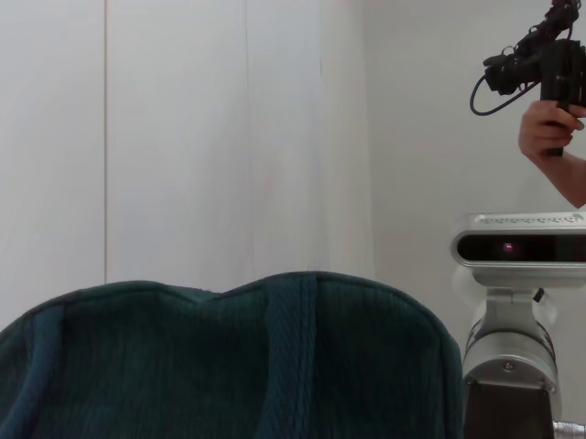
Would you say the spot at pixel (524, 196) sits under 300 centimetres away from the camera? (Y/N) Y
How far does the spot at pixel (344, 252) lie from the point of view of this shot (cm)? approximately 140.5 centimetres
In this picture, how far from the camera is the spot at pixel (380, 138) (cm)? approximately 171.0 centimetres
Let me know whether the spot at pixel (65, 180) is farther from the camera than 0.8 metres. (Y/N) N
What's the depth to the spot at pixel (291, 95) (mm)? approximately 1180 millimetres
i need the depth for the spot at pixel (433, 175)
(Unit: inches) approximately 64.4 inches
